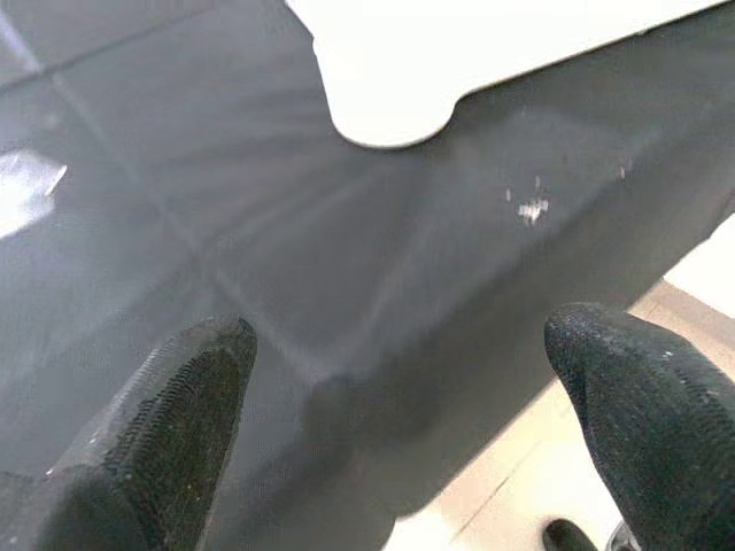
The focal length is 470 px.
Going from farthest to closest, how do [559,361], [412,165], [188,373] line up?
[412,165]
[559,361]
[188,373]

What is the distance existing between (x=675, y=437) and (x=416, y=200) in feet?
0.468

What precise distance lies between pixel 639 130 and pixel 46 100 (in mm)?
291

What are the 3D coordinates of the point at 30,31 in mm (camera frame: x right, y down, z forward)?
(-208, -150, 285)

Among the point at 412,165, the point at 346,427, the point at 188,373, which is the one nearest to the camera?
the point at 188,373

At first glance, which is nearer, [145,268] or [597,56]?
[145,268]

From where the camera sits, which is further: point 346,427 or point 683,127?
point 683,127

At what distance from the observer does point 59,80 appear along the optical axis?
251mm

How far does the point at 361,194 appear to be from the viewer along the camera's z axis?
0.637ft

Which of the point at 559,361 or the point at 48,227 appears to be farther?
the point at 48,227

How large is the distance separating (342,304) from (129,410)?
0.353 ft

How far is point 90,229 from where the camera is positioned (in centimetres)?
18.8

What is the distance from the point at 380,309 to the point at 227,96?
0.141m

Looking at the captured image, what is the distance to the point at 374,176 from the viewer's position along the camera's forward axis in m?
0.199

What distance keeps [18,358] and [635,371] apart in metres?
0.182

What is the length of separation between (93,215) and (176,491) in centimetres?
16.3

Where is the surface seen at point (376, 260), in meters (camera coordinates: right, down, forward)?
(0.002, -0.007, 0.180)

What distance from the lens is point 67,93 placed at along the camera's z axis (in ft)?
0.802

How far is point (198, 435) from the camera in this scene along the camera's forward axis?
0.240ft

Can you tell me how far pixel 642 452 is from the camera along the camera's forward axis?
70 millimetres

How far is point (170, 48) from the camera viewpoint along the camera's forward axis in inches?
10.29

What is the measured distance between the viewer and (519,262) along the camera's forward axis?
7.15 inches

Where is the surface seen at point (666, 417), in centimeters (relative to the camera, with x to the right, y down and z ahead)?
(4.1, 1.9, 6.5)
